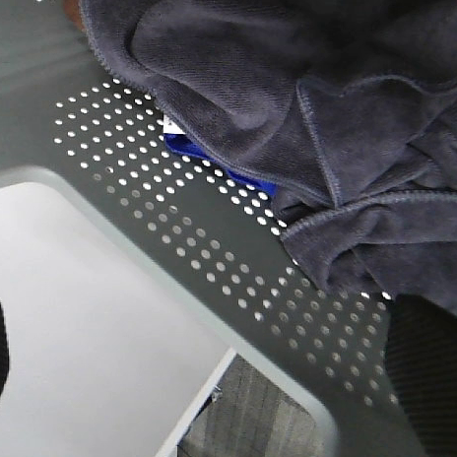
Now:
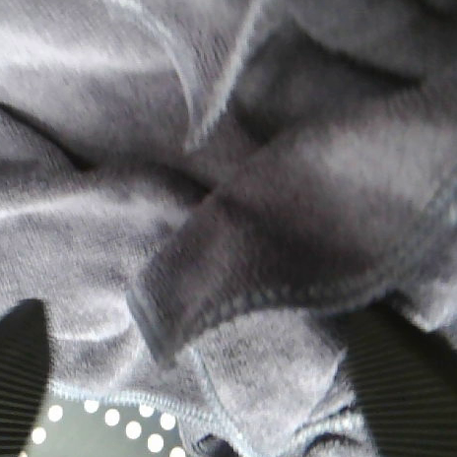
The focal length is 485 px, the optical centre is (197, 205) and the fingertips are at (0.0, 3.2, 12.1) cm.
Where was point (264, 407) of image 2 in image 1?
[357, 164]
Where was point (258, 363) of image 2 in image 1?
[358, 141]
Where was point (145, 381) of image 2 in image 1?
[259, 163]
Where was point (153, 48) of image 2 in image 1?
out of view
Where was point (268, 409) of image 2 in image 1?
[359, 165]
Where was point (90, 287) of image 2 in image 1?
[254, 87]
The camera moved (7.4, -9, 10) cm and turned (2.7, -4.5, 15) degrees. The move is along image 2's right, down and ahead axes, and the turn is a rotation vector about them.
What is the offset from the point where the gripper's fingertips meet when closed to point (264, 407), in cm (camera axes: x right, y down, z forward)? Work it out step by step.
Match in image 1: (357, 164)
Lens distortion: small
With the camera's turn undone = (357, 164) rotated by (-2.7, 4.5, -15) degrees = (385, 140)
Shift in y = 140 − 407 = -267 px
Pixels from centre = 140 − 205 = -65 px
Depth = (focal length × move down − pixels from centre × move ahead) ÷ shift = (485 × (-9) − (-65) × 10) ÷ (-267) = (-4365 − (-650)) ÷ (-267) = -3715 ÷ (-267) = 13.9 cm
Right of the camera = (x − centre x) × depth ÷ focal length = (264 − 197) × 13.9 ÷ 485 = 1.9 cm
Down from the camera = (y − centre y) × depth ÷ focal length = (407 − 205) × 13.9 ÷ 485 = 5.8 cm
Offset = (right, down, depth) − fingertips = (1.9, 5.8, 13.9) − (0.0, 3.2, 12.1) = (1.9, 2.6, 1.8) cm
Between the fingers? no
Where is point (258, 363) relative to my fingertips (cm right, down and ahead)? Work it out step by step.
Match in image 1: (358, 141)
Lens distortion: small
With the camera's turn undone = (358, 141) rotated by (-2.7, 4.5, -15) degrees = (380, 117)
Shift in y = 117 − 363 = -246 px
Pixels from centre = 117 − 205 = -88 px
Depth = (focal length × move down − pixels from centre × move ahead) ÷ shift = (485 × (-9) − (-88) × 10) ÷ (-246) = (-4365 − (-880)) ÷ (-246) = -3485 ÷ (-246) = 14.2 cm
Right of the camera = (x − centre x) × depth ÷ focal length = (258 − 197) × 14.2 ÷ 485 = 1.8 cm
Down from the camera = (y − centre y) × depth ÷ focal length = (363 − 205) × 14.2 ÷ 485 = 4.6 cm
Offset = (right, down, depth) − fingertips = (1.8, 4.6, 14.2) − (0.0, 3.2, 12.1) = (1.8, 1.4, 2.1) cm
Between the fingers? no
